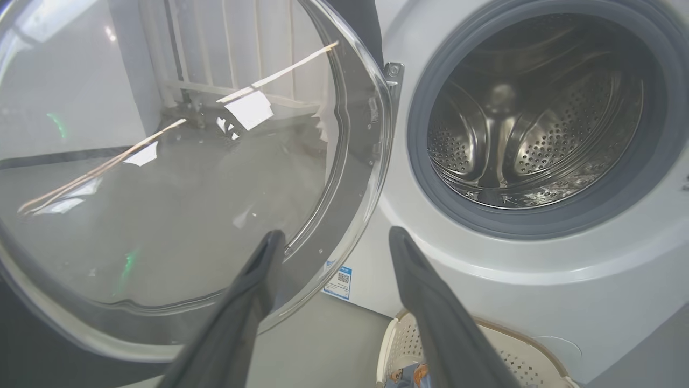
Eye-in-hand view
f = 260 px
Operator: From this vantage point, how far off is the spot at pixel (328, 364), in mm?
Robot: 496
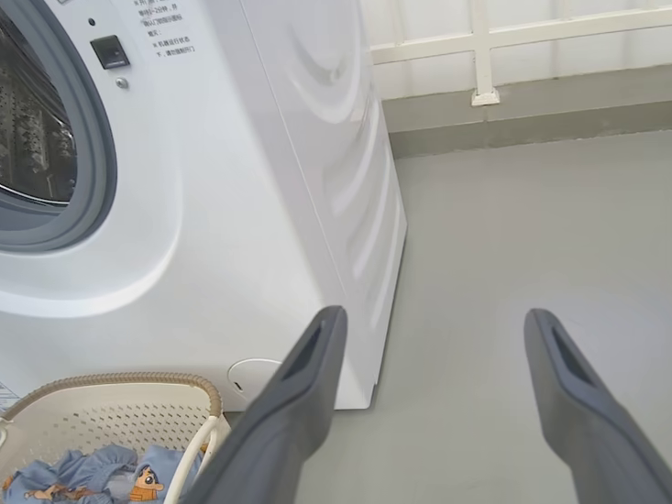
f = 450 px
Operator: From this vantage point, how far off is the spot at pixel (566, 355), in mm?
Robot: 82
